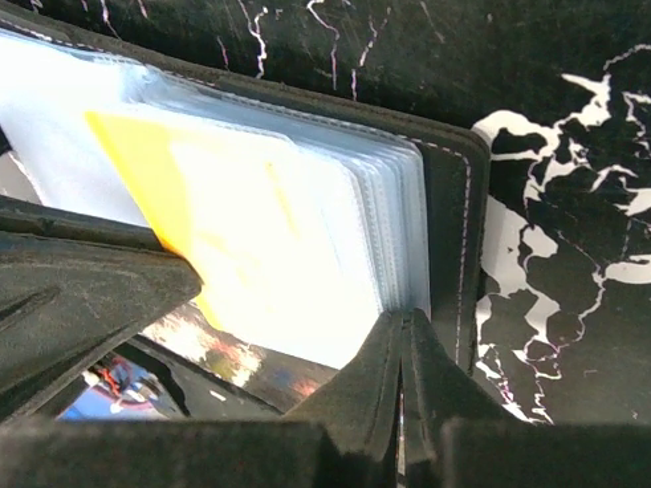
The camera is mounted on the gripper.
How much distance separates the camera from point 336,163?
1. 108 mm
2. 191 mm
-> 1. 108 mm
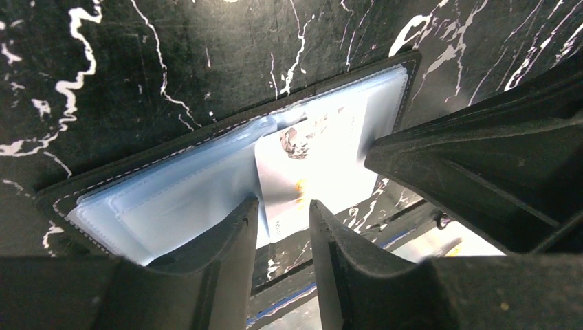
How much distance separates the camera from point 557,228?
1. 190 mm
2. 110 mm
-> 2. 110 mm
